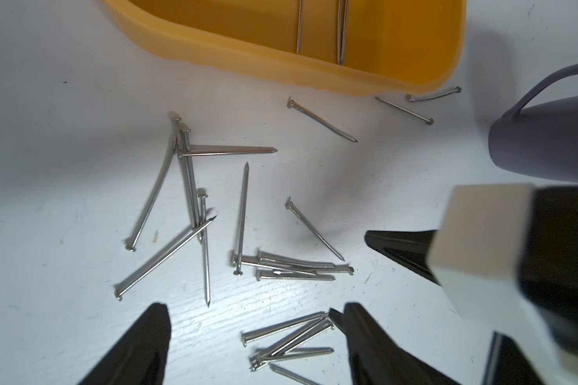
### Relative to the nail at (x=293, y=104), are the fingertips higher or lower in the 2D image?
lower

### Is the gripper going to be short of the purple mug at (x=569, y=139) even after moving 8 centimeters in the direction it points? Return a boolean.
true

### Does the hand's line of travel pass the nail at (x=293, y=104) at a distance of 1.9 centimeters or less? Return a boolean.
false

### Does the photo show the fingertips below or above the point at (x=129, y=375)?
above

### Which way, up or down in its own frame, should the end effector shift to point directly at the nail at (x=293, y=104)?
up

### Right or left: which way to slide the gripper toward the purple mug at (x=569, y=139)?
right

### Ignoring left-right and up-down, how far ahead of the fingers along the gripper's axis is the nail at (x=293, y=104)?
around 5.5 inches

